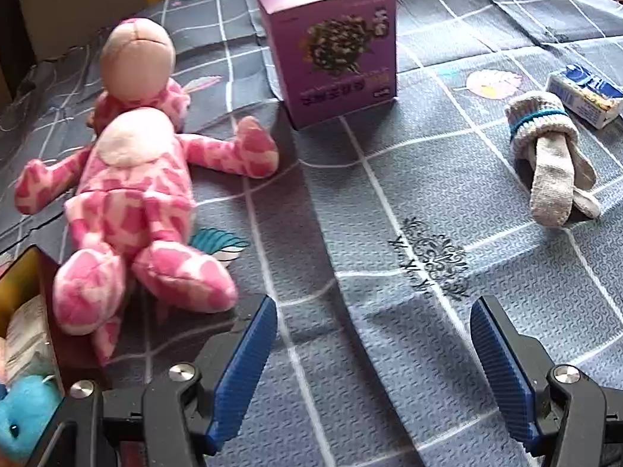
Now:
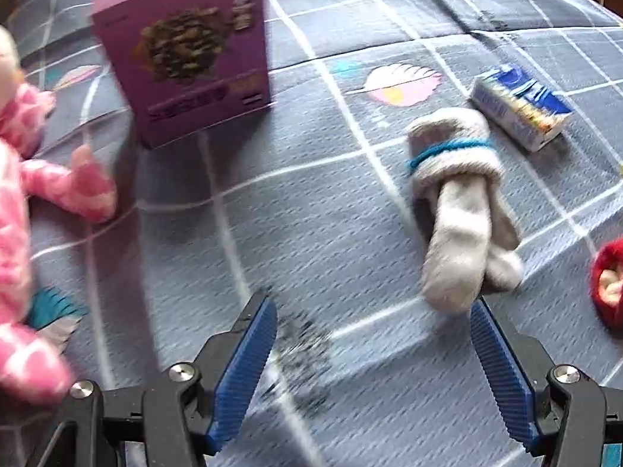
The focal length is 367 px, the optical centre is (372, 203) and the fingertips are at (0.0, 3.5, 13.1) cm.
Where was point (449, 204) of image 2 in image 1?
[543, 152]
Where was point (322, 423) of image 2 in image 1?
[465, 305]
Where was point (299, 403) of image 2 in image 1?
[446, 290]
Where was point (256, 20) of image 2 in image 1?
[389, 29]
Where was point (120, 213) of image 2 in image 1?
[280, 170]
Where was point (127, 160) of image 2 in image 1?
[281, 134]
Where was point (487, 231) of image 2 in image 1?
[572, 170]
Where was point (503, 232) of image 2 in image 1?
[583, 173]
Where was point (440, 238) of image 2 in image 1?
[540, 172]
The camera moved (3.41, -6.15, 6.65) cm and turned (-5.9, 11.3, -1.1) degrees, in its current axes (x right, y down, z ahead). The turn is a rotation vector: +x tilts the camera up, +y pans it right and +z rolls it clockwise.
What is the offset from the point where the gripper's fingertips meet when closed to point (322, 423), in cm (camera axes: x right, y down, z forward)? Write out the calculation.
Same point in image 1: (465, 305)
Lens distortion: too large to triangulate
Estimated depth ~ 14.6 cm
Right of the camera ~ -2.3 cm
Down from the camera ~ 10.2 cm
From the fingertips = (right, down, depth) - fingertips = (-2.3, 10.2, 14.6) - (0.0, 3.5, 13.1) = (-2.3, 6.7, 1.5) cm
Is that point where the fingertips would close? no
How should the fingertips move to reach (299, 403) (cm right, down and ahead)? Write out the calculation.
Same point in image 1: (446, 290)
Lens distortion: too large to triangulate
Estimated depth ~ 15.0 cm
Right of the camera ~ -3.4 cm
Down from the camera ~ 9.3 cm
From the fingertips = (right, down, depth) - fingertips = (-3.4, 9.3, 15.0) - (0.0, 3.5, 13.1) = (-3.4, 5.8, 1.9) cm
Is that point where the fingertips would close? no
